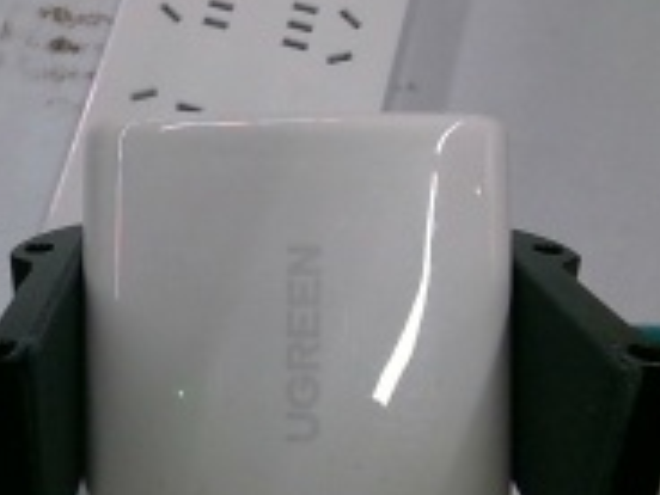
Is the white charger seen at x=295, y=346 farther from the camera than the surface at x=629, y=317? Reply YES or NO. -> NO
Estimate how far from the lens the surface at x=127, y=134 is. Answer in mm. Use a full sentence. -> The camera sees the surface at x=127, y=134 at a depth of 77 millimeters.
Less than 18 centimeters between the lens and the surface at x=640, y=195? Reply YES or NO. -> NO
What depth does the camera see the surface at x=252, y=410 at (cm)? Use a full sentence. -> The surface at x=252, y=410 appears at a camera distance of 8 centimeters.
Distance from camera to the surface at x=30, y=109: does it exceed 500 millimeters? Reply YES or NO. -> NO
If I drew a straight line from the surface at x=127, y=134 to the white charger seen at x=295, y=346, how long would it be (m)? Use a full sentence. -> The estimated distance from the white charger seen at x=295, y=346 to the surface at x=127, y=134 is 0.03 meters.
